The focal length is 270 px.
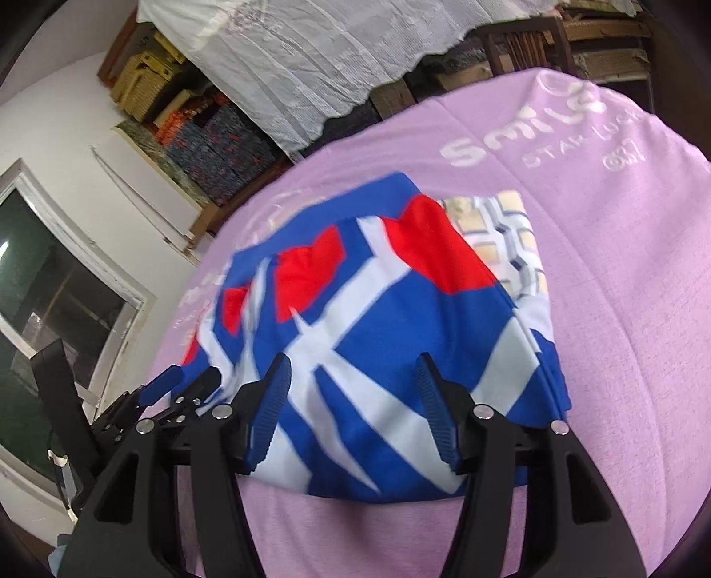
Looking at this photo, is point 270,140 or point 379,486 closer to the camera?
point 379,486

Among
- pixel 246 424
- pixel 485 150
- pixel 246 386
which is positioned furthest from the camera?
pixel 485 150

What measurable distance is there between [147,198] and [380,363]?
147.8 cm

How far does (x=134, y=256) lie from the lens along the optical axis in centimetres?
100.1

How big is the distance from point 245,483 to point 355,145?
0.503 meters

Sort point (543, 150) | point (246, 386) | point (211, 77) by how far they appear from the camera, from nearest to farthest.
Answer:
point (246, 386) < point (543, 150) < point (211, 77)

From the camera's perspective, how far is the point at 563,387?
0.080 m

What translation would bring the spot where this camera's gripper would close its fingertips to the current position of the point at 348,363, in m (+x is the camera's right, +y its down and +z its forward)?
(-0.004, 0.000, 0.006)

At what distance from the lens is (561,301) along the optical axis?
116 mm

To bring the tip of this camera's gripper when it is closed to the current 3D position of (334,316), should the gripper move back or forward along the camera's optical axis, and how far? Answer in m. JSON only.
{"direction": "forward", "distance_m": 0.021}

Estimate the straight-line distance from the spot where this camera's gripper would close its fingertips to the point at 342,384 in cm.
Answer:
1.2

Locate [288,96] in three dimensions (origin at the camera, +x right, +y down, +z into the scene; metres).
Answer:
(-0.238, -0.713, 0.798)

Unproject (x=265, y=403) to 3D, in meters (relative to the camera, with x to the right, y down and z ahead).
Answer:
(-0.030, 0.038, 0.084)

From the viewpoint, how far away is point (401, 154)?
0.326m

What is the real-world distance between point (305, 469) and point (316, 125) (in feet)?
3.488

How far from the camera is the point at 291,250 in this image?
8.12 inches

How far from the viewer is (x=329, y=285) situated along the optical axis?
6.46 inches

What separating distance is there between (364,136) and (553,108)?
0.337 meters

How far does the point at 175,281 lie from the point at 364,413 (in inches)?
54.89

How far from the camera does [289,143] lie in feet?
3.138

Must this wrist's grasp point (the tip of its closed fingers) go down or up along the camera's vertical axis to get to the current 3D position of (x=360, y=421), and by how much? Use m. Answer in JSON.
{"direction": "down", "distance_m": 0.025}

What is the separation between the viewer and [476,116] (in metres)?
0.289

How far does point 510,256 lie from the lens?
0.134 metres

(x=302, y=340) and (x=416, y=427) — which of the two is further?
(x=302, y=340)

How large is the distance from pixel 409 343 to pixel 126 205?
1504 mm

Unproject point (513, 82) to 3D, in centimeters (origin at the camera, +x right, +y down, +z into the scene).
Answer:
(26.5, -34.4, 29.4)
